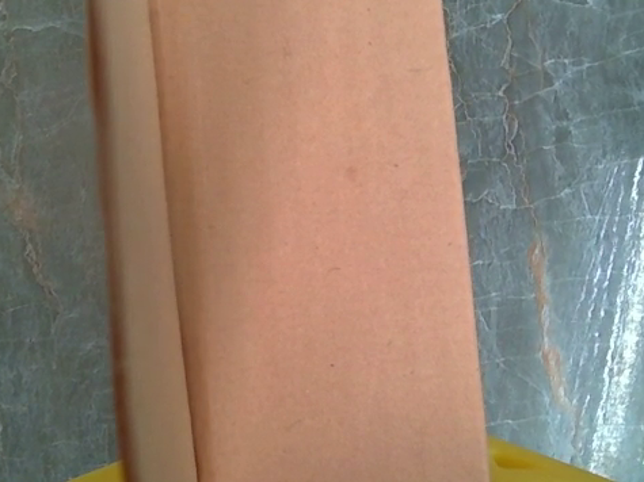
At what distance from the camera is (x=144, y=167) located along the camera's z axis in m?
0.068

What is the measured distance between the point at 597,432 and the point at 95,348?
16.0 centimetres

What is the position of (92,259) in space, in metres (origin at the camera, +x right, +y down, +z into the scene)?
(-0.074, 0.006, 0.174)

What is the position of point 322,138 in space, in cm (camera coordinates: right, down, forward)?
(0.0, -1.3, 6.8)

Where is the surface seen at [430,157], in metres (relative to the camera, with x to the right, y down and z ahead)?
(0.014, -0.011, 0.069)

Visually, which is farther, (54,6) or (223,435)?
(54,6)

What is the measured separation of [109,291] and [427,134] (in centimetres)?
13.5

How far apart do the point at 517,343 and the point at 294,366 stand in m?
0.120

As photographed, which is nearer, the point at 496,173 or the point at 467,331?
the point at 467,331

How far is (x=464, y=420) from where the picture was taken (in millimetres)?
65

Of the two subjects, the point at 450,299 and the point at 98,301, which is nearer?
the point at 450,299

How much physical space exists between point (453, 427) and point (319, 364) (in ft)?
0.061

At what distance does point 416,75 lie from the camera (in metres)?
0.070

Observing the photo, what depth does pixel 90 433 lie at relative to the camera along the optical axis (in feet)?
0.548

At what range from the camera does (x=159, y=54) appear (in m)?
0.070

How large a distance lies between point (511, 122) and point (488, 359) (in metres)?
0.077

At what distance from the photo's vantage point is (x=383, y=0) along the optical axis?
0.232ft

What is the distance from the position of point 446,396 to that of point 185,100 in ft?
0.164

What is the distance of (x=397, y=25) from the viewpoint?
0.231 feet

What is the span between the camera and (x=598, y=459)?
0.522ft

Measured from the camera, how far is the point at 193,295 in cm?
6.7
